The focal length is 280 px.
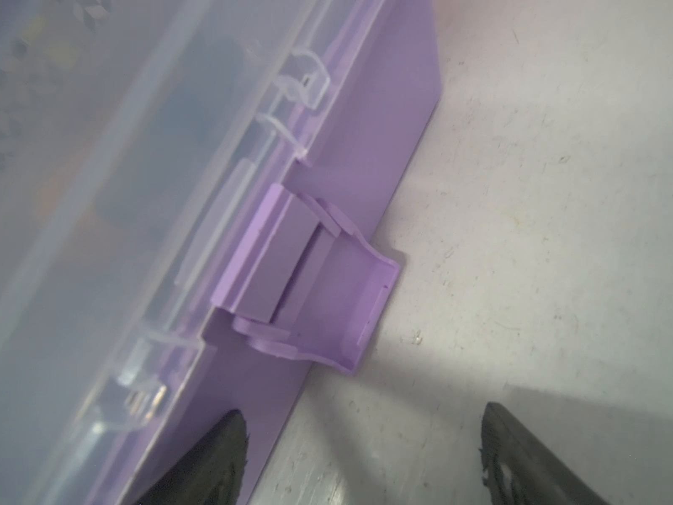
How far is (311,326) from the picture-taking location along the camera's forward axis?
0.10 meters

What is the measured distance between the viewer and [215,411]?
3.26 inches

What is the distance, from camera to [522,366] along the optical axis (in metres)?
0.10

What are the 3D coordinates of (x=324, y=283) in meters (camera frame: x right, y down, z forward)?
(-0.004, 0.011, 0.103)

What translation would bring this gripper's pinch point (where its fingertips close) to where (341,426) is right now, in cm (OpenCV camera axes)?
(-0.2, 1.3, 2.0)

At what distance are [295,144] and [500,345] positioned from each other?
9.7 cm

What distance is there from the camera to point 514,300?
109 millimetres

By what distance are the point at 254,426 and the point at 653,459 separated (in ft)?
0.40

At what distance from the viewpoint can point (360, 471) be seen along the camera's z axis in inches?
4.17

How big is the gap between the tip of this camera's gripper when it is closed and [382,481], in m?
0.03

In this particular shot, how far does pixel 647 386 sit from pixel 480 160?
9.6 cm

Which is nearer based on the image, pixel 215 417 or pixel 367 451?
pixel 215 417

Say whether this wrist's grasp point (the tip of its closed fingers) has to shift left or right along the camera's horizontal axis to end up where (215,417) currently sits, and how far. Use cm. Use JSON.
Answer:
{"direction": "left", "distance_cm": 4.0}

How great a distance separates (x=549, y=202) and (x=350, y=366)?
0.337 feet

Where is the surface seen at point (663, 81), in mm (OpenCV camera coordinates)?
(133, -65, 118)

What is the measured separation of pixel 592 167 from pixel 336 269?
0.11 metres

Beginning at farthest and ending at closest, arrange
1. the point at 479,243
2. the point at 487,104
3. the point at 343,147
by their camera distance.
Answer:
the point at 487,104 > the point at 479,243 > the point at 343,147

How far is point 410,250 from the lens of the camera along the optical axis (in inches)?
5.15

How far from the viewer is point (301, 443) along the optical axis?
117 mm

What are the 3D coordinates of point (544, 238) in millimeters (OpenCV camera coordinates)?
(82, -5, 113)

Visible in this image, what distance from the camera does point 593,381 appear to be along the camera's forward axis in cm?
9.2

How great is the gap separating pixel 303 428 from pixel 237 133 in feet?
0.36

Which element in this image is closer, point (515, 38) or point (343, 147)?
point (343, 147)

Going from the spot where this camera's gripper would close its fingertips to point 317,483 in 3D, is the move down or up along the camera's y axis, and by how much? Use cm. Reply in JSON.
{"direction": "down", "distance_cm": 3.2}

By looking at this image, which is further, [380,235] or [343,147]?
[380,235]

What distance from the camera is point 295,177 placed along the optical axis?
0.08 m

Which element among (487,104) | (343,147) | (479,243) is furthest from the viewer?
(487,104)
